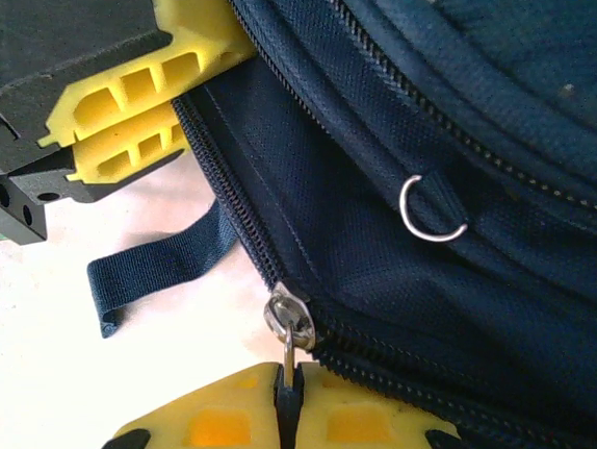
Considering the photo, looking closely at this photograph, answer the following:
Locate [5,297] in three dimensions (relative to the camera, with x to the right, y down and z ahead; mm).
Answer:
(-186, 46, 252)

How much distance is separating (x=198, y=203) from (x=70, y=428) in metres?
0.139

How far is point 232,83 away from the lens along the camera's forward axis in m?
0.113

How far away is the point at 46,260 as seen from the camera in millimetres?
238

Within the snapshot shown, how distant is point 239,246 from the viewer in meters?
0.175

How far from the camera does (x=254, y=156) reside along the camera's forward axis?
104mm

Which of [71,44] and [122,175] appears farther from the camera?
[122,175]

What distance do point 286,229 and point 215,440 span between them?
0.047 metres

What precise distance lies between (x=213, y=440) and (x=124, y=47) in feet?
0.258

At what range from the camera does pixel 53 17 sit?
81 millimetres

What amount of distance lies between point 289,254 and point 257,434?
42 mm

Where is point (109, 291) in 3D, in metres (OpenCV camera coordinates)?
(-0.083, 0.029, 0.177)

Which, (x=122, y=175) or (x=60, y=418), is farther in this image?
(x=60, y=418)

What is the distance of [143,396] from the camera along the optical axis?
18.8 centimetres

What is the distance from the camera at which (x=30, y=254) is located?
24.6 cm

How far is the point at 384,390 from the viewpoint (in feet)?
0.262

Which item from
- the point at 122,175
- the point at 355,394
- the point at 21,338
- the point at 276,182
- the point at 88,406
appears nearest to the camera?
the point at 355,394
